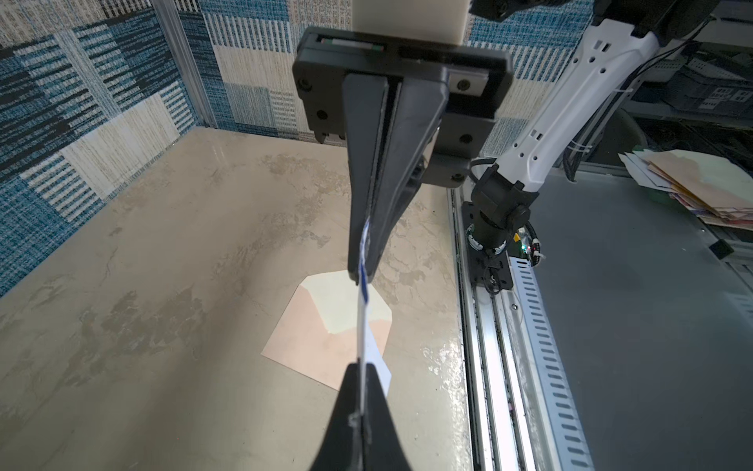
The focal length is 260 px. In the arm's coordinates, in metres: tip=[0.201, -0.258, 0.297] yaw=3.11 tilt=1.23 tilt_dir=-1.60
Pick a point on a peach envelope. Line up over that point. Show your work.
Peach envelope: at (310, 342)
Spot straight below the gripper: (360, 460)
Error right in the image ≈ -0.072 m
Error up in the image ≈ 0.124 m
Image right, in the arm's axes = (cos(yaw), sin(yaw)) = (cos(3.11), sin(3.11)) = (-1.000, 0.032)
Image up, in the arm's axes = (-sin(yaw), cos(yaw)) = (-0.032, -1.000)
Move = error right · image right + error up · image up = -0.072 · (-1.000, 0.032) + 0.124 · (-0.032, -1.000) = (0.068, -0.126) m
New position = tip + move = (0.201, -0.258) + (0.068, -0.126) = (0.269, -0.384) m
Length of the move = √(0.068² + (-0.126)²) = 0.143 m
Lined up before moving (within 0.02 m)? 0.143 ≥ 0.02, so no
